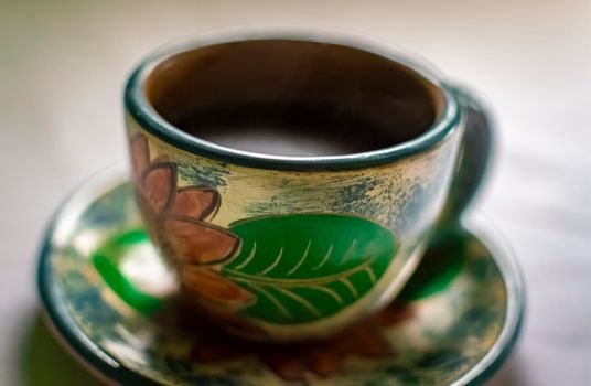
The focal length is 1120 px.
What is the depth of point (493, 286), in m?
0.331
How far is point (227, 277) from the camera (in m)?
0.294
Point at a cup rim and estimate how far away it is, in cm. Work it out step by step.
Position in the image: (289, 162)
Edge pixels: (124, 93), (458, 113)
Span in the image = √((458 − 124)² + (113 − 93)²) = 335 px
Real span ≈ 8.7 cm
Distance from the camera = focal length × real span ÷ span in the image = 1120 × 8.7 ÷ 335 = 29.1 cm
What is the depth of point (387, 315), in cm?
33.3
